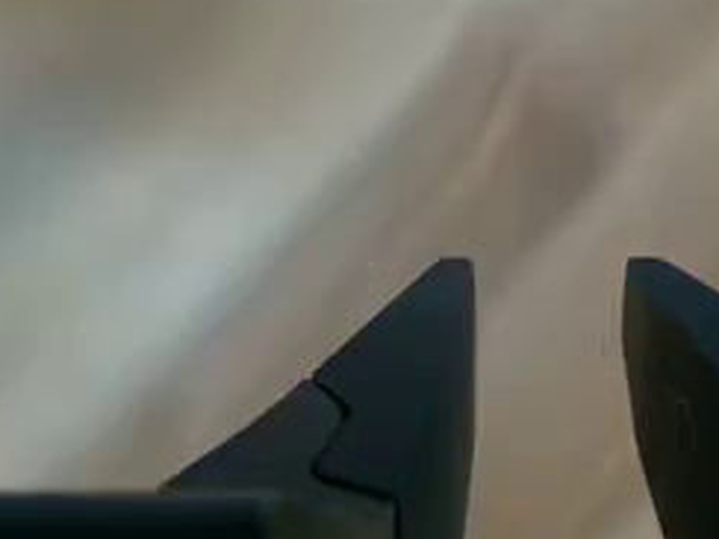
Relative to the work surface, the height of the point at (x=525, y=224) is 0.0 cm.
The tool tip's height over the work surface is 6.9 cm.
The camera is 17.7 cm above the work surface.
